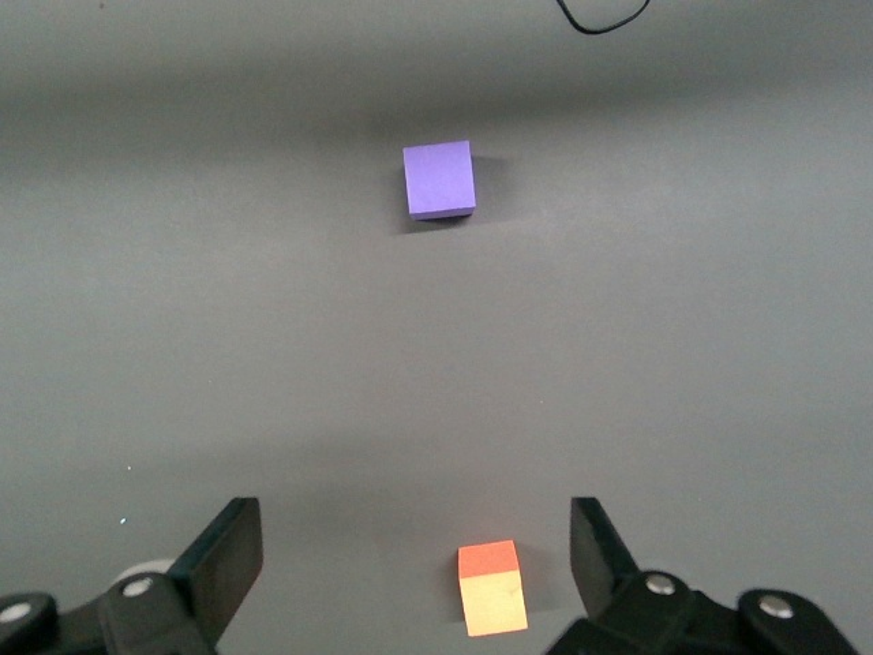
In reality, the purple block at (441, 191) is 61 millimetres wide.
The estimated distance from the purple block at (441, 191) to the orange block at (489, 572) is 380 millimetres.
